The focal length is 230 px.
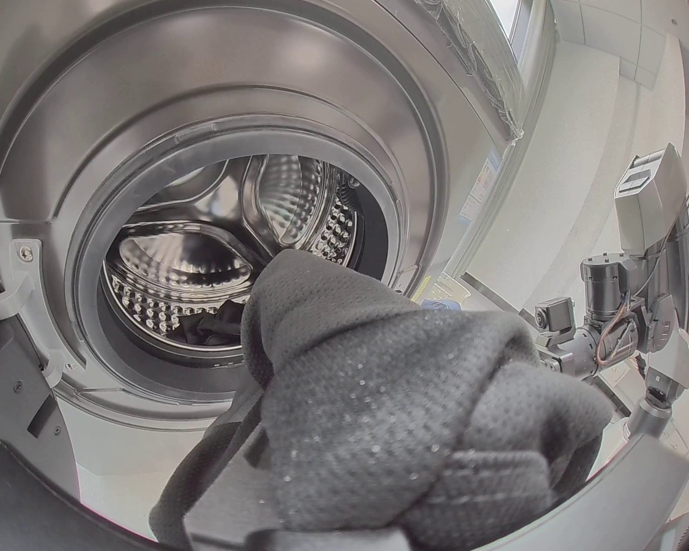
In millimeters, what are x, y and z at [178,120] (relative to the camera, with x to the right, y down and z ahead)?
(-82, -78, 83)

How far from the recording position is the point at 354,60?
0.112 metres

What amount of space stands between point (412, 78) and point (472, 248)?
2224mm

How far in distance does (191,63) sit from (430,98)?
170 millimetres

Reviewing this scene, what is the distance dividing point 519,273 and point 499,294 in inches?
10.99

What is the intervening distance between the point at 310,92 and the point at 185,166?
0.283 feet

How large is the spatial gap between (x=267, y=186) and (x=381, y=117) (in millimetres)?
328

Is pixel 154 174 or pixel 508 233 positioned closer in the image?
pixel 154 174

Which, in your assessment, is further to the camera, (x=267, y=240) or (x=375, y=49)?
(x=267, y=240)

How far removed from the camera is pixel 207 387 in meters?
0.237

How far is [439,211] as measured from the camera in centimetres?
25.7

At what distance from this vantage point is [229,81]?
0.286ft

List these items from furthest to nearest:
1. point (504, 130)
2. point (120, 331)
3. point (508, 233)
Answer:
1. point (508, 233)
2. point (504, 130)
3. point (120, 331)

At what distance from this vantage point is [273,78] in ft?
0.322

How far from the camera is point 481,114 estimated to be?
0.195 metres

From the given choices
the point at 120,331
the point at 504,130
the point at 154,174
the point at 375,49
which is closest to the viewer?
the point at 154,174

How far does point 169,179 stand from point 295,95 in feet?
0.287

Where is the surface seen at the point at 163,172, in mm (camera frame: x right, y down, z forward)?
(-93, -53, 91)

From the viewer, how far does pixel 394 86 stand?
0.136 metres

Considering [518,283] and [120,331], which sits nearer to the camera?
[120,331]

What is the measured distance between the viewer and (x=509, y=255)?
1934mm

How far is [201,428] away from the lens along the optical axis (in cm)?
26.5

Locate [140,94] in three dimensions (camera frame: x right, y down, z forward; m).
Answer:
(-0.095, -0.087, 0.065)
